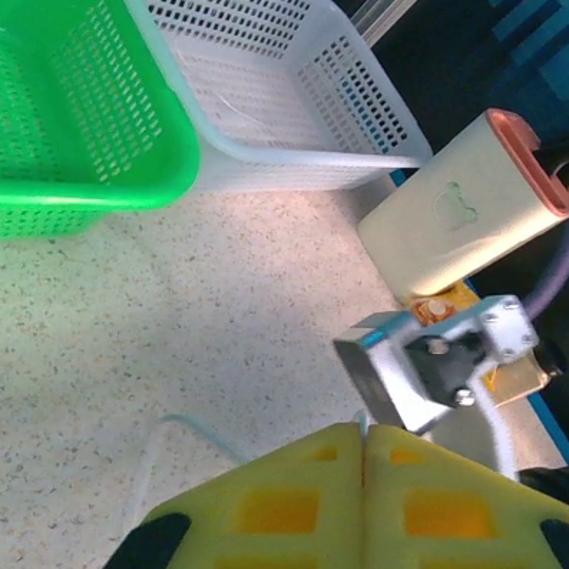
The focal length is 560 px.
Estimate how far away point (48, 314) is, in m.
0.349
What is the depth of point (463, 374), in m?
0.196
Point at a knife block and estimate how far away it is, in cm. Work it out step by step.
Pixel: (480, 199)
Edges: (377, 266), (535, 158)
Apparent span = √((535 - 377)² + (266 - 158)²) = 191 px
Real span ≈ 20.6 cm
Distance = focal length × real span / apparent span = 560 × 20.6 / 191 = 60.4 cm
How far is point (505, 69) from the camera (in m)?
0.751
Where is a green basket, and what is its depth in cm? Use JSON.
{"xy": [42, 121], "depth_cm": 41.8}
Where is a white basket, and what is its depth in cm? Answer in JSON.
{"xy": [293, 103], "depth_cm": 69.9}
